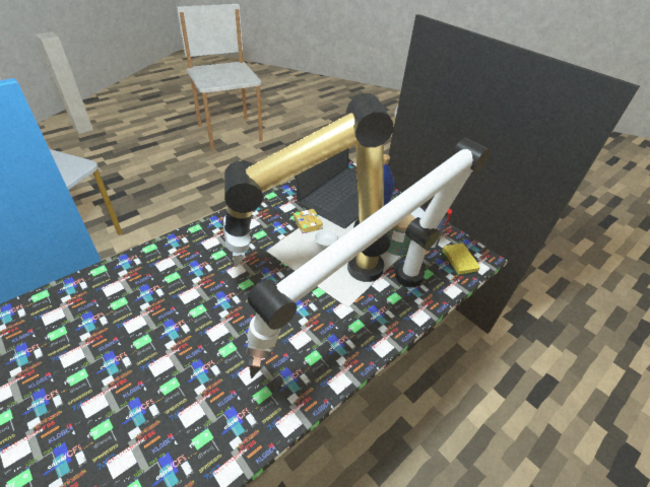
### Quick one: depth of the bowl at x=325, y=237? [feet] No need to be exact. Digits only.
4

### Straight-line distance, pixel x=448, y=330 to the box at x=308, y=221? [feet] No need to be exact. Digits only.
3

### What distance separates pixel x=225, y=279 from the bowl at x=325, y=237? [feet] No need to be exact. Digits only.
1

### camera to the box at x=308, y=221 distance pls
[feet] No need to be exact. Digits only.
4

### I wonder if pixel x=339, y=192 is further away from the camera than the sponge at x=460, y=259. Reply YES or NO.
YES

### What's the distance from my viewpoint to pixel x=448, y=330? [feet] No need to be exact. Digits only.
6

